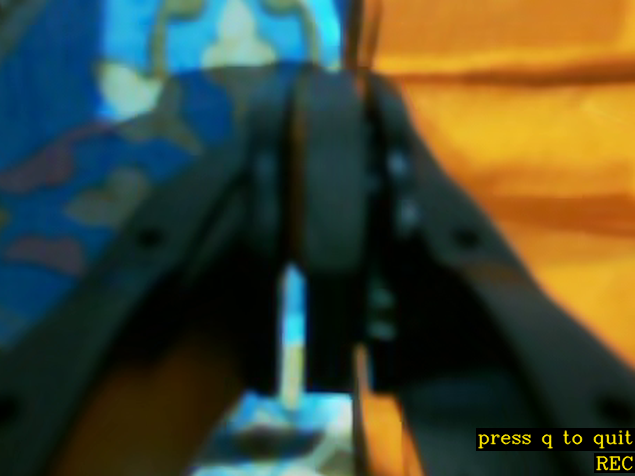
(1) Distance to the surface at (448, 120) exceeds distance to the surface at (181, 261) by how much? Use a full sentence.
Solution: Behind the surface at (181, 261), at a greater camera distance, sits the surface at (448, 120), by 4.2 centimeters.
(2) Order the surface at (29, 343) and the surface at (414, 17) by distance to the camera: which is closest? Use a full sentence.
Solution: Of the two, the surface at (29, 343) and the surface at (414, 17), the one nearest the camera is the surface at (29, 343).
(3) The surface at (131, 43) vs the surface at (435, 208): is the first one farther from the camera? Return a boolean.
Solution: true
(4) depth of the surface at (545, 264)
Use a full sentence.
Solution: The picture puts the surface at (545, 264) at a depth of 14.3 centimeters.
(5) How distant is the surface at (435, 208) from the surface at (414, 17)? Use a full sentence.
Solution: From the surface at (414, 17) to the surface at (435, 208) it is 4.4 centimeters.
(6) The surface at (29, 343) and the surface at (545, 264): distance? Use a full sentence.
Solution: The distance of the surface at (29, 343) from the surface at (545, 264) is about 9.9 centimeters.
